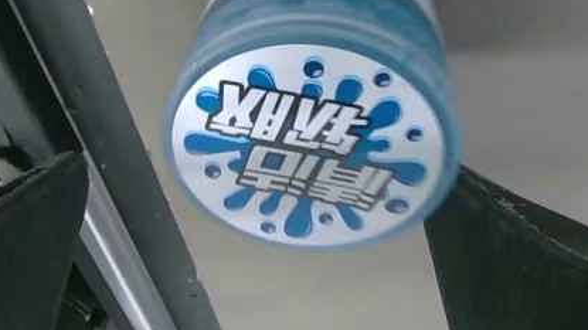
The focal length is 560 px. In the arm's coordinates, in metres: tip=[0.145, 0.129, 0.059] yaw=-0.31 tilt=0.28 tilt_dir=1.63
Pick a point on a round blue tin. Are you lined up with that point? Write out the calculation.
Round blue tin: at (311, 126)
Spot straight below the gripper: (250, 165)
Offset right in the image ≈ 0.015 m
Offset up in the image ≈ 0.031 m
Image right, in the arm's axes = (cos(yaw), sin(yaw)) = (cos(-0.31), sin(-0.31)) = (0.952, -0.305)
Image up, in the arm's axes = (-sin(yaw), cos(yaw)) = (0.305, 0.952)
Move = offset right * image right + offset up * image up = 0.015 * (0.952, -0.305) + 0.031 * (0.305, 0.952) = (0.024, 0.025) m
Goal = tip + move = (0.145, 0.129) + (0.024, 0.025) = (0.169, 0.154) m
Length of the move = sqrt(0.024^2 + 0.025^2) = 0.035 m
Lined up (within 0.02 m)? 0.035 >= 0.02, so no
